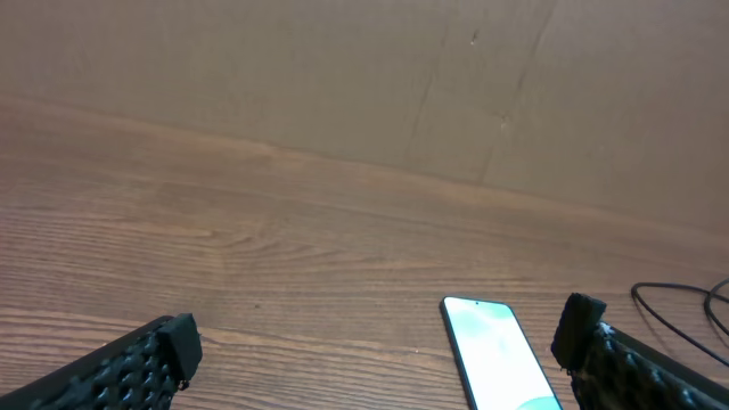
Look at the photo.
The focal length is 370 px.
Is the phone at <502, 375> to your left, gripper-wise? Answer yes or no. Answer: no
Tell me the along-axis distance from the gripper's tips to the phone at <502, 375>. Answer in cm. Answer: 13.9
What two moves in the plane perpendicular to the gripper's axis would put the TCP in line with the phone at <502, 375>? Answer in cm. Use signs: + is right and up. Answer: [11.3, -18.5]
